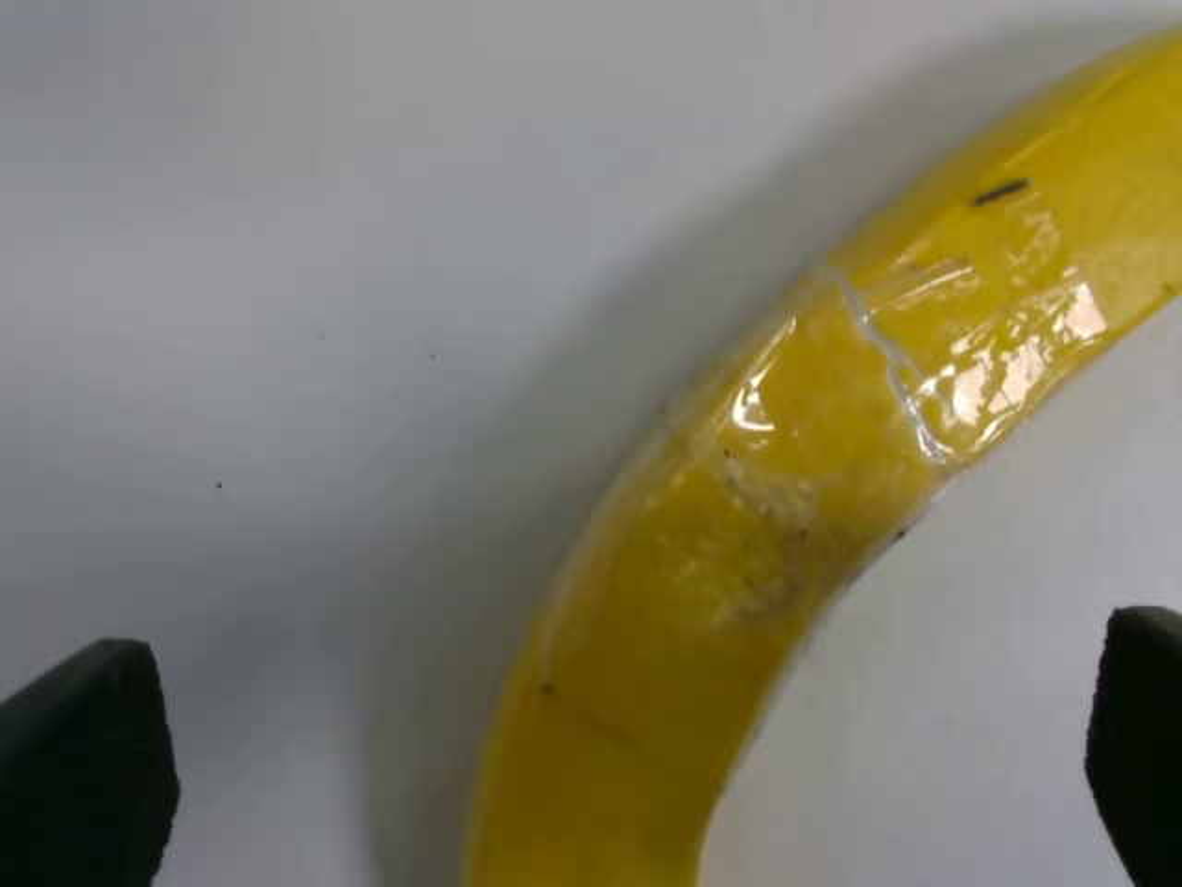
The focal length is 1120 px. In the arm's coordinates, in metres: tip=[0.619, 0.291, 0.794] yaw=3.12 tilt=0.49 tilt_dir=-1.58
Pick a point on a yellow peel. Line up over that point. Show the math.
Yellow peel: pixel (900, 359)
Where the gripper would land: (628, 690)
Gap right in the image ~ 0.033 m
Gap up in the image ~ 0.038 m
Image right, in the arm's axes = (cos(yaw), sin(yaw)) = (cos(3.12), sin(3.12)) = (-1.000, 0.022)
Image up, in the arm's axes = (-sin(yaw), cos(yaw)) = (-0.022, -1.000)
Move = gap right * image right + gap up * image up = 0.033 * (-1.000, 0.022) + 0.038 * (-0.022, -1.000) = (-0.034, -0.037) m
New position = tip + move = (0.619, 0.291) + (-0.034, -0.037) = (0.585, 0.254) m
Distance to move = sqrt((-0.034)**2 + (-0.037)**2) = 0.050 m
Already lined up (within 0.02 m)? 0.050 >= 0.02, so no
